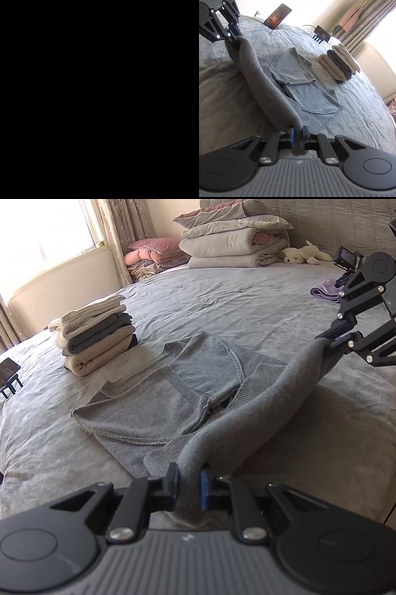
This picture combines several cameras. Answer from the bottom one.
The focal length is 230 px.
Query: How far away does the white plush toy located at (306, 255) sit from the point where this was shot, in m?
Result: 1.030
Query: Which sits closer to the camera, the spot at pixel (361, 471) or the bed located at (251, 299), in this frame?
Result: spot at pixel (361, 471)
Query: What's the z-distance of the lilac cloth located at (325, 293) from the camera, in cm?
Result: 58.5
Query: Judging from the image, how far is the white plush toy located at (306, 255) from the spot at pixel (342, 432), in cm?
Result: 126.7
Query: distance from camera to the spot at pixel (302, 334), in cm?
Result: 42.9
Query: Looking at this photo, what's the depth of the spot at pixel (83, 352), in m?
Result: 0.492
